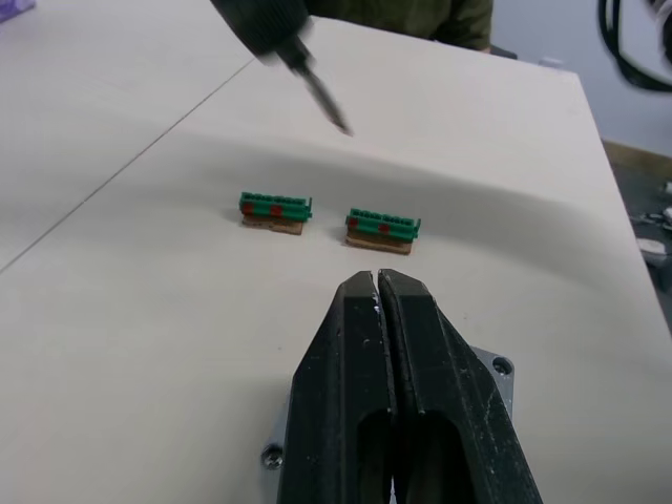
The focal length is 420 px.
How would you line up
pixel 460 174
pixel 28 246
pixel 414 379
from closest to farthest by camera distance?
pixel 414 379 → pixel 28 246 → pixel 460 174

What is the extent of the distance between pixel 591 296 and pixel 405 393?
0.821 ft

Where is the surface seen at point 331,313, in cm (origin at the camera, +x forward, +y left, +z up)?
(7.5, 0.1, -1.1)

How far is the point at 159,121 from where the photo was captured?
0.351 m

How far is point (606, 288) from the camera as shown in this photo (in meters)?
0.267

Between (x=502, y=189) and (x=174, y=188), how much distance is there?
25.1 cm

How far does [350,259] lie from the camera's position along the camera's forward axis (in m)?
0.257

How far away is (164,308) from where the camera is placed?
0.214 meters

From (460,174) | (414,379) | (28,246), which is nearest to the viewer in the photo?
(414,379)

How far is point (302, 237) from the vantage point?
26.7 centimetres

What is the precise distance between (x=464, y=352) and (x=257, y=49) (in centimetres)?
16.3

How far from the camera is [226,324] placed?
21.1 cm

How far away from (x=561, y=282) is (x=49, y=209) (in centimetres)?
33.0

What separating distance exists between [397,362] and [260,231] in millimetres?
213

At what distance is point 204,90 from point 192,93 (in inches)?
0.51

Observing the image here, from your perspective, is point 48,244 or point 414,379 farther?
point 48,244

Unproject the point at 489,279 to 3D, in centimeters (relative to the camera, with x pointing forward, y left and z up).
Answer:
(25.8, -9.6, -1.8)

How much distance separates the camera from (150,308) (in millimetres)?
213

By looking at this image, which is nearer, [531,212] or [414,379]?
[414,379]

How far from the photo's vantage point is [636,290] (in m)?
0.269

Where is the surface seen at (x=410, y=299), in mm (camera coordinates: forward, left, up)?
(75, -13, -9)

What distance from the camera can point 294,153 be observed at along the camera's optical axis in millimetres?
333

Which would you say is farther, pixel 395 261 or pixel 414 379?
pixel 395 261
